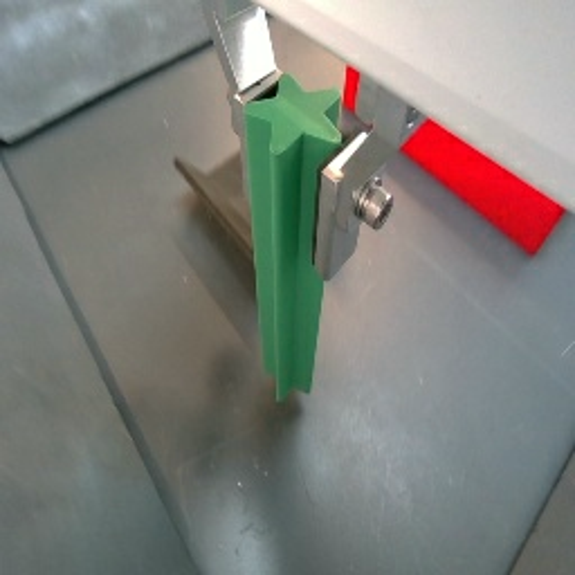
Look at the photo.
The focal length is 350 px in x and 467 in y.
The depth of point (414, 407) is 24.7 centimeters.
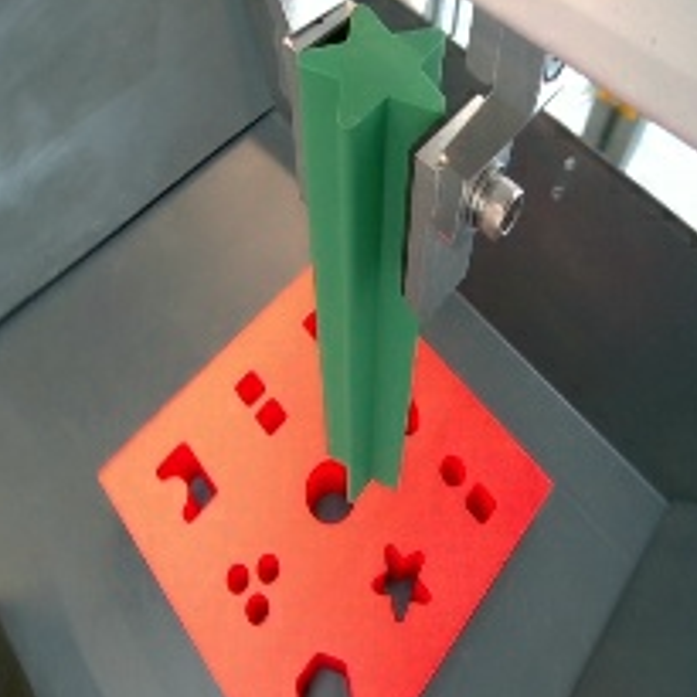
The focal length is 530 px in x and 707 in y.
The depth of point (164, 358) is 47.3 centimeters.
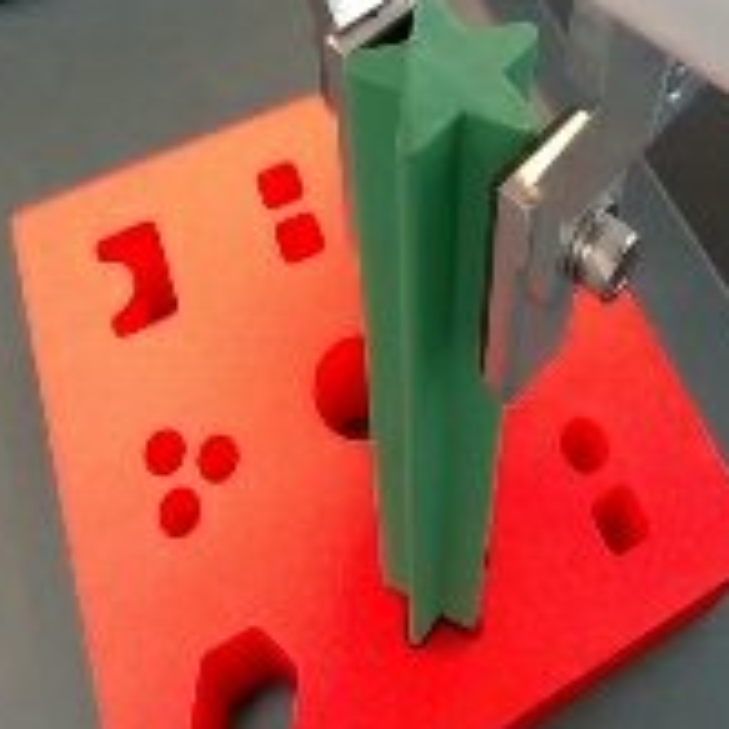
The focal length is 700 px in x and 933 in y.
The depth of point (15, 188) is 38.8 centimeters.
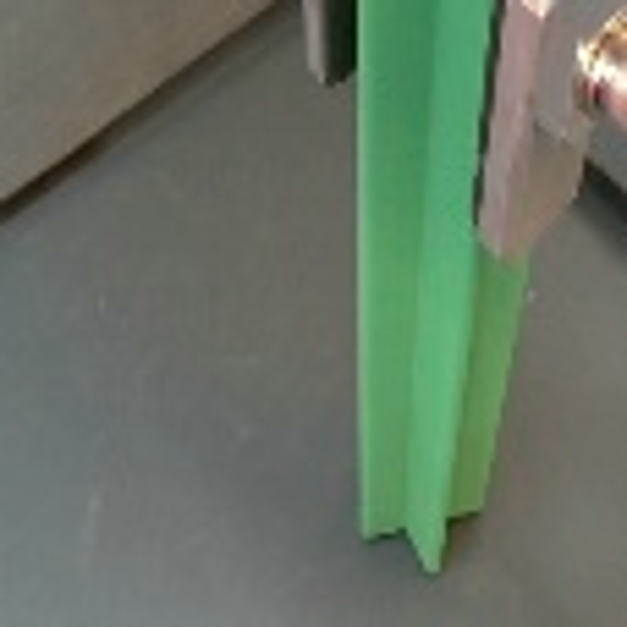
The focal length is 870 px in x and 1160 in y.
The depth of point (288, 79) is 32.3 centimeters.
